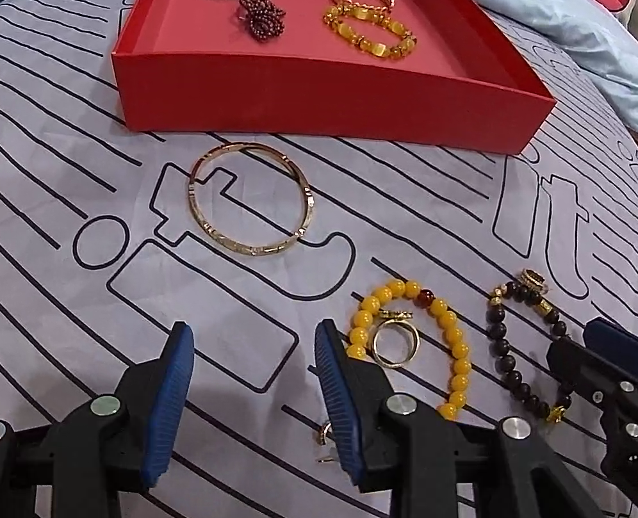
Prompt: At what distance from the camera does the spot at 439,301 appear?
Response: I'd say 0.168 meters.

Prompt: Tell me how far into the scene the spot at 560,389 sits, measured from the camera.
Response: It's about 0.167 meters away.

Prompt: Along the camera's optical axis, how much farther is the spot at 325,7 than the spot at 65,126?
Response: Something like 0.109 meters.

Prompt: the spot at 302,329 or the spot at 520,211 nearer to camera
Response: The spot at 302,329 is closer to the camera.

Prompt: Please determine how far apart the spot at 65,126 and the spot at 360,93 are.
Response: It's about 0.156 meters.

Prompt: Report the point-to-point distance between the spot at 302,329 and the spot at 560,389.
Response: About 0.139 meters apart.

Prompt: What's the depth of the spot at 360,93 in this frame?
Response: I'd say 0.175 meters.

